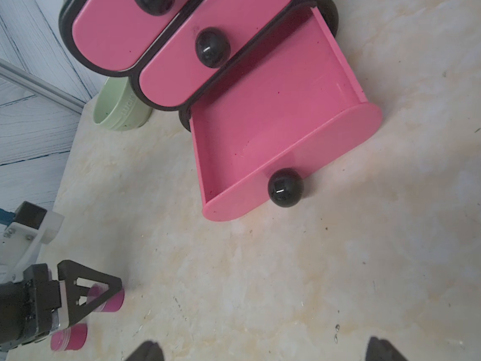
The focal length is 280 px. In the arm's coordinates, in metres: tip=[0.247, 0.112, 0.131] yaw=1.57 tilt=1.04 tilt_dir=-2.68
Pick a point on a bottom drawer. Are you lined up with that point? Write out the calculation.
Bottom drawer: at (286, 113)
Spot straight below the gripper: (378, 331)
Offset right in the image ≈ -0.056 m
Offset up in the image ≈ 0.175 m
Image right, in the arm's axes = (cos(yaw), sin(yaw)) = (cos(1.57), sin(1.57)) = (0.001, 1.000)
Image up, in the arm's axes = (-sin(yaw), cos(yaw)) = (-1.000, 0.001)
Move = offset right × image right + offset up × image up = -0.056 × (0.001, 1.000) + 0.175 × (-1.000, 0.001) = (-0.175, -0.056) m
Goal = tip + move = (0.247, 0.112) + (-0.175, -0.056) = (0.072, 0.056) m
Length of the move = √((-0.175)² + (-0.056)²) = 0.184 m
Lined up (within 0.02 m)? 0.184 ≥ 0.02, so no
